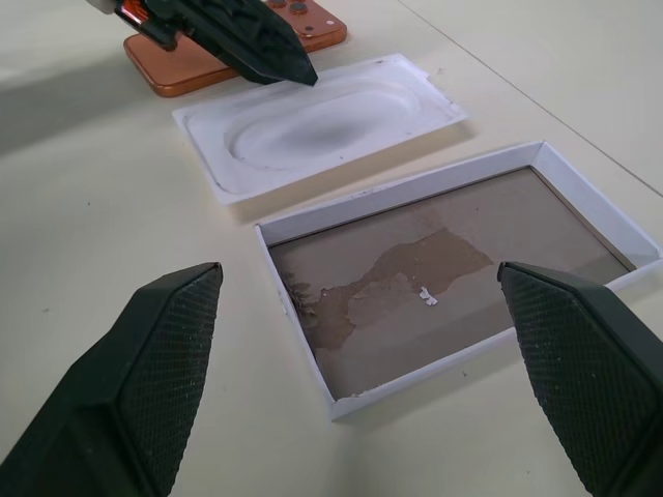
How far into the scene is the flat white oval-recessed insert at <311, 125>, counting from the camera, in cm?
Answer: 26.6 cm.
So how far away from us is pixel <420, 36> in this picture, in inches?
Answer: 13.8 in.
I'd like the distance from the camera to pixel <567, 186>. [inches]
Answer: 9.4 in.
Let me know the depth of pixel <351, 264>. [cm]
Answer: 20.6 cm.
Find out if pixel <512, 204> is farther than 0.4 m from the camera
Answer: No.
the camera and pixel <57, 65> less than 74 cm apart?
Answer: Yes.
